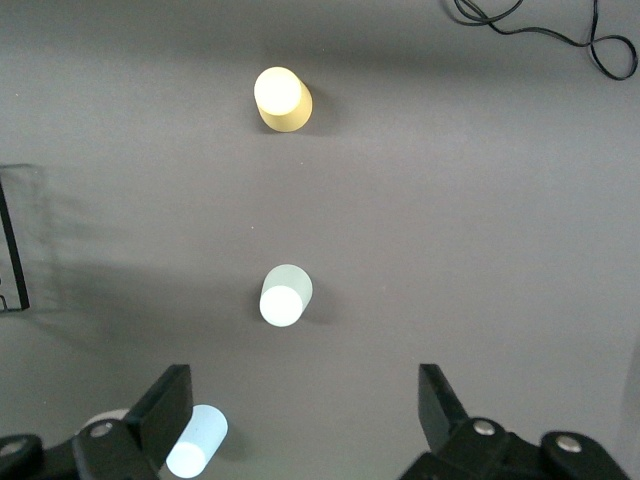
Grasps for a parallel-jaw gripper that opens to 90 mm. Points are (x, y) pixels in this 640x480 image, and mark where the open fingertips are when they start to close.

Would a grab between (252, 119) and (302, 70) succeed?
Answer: Yes

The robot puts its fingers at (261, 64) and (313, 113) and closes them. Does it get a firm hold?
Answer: Yes

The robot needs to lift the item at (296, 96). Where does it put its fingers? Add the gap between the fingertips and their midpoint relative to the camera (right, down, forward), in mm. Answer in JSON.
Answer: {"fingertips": [[255, 117], [309, 83]], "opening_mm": 81, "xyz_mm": [-52, -179, 491]}

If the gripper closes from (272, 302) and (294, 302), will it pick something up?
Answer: No

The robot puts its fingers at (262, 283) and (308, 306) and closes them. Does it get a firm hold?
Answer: Yes

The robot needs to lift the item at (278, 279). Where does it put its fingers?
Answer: [[257, 286], [311, 306]]

